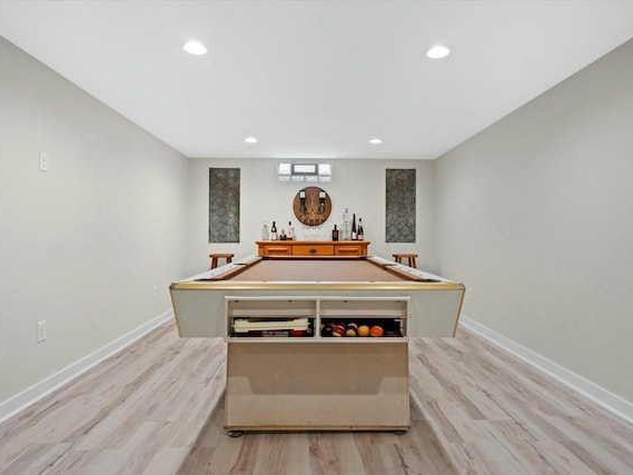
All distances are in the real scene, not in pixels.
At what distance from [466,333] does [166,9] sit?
12.9 feet

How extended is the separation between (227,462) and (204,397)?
724 mm

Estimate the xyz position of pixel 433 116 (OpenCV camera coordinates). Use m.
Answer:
(1.15, -1.19, 3.28)

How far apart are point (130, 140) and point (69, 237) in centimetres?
133

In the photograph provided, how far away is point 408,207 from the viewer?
5196mm

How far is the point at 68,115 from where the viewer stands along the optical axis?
2.63 m

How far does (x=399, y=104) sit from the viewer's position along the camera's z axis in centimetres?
296

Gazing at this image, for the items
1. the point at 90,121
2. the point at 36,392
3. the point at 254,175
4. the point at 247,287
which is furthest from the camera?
the point at 254,175

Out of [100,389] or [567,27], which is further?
[100,389]

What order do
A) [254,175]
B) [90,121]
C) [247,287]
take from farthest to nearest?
1. [254,175]
2. [90,121]
3. [247,287]

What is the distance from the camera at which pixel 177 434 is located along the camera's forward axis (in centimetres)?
186

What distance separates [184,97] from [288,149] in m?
1.87

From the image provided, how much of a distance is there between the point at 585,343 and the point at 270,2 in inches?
116

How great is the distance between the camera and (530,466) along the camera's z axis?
1.58 meters

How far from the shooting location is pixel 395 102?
9.63 ft

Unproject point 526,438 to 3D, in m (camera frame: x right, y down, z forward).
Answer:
(1.13, 1.08, 1.79)

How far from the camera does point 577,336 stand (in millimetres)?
2402

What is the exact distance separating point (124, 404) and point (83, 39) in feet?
7.45

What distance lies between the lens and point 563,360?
2.52 meters

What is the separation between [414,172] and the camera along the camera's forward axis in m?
5.19

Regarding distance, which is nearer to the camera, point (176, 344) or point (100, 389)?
point (100, 389)

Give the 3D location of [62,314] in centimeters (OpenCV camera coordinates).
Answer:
(-190, 58, 257)

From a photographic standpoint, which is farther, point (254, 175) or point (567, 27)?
point (254, 175)
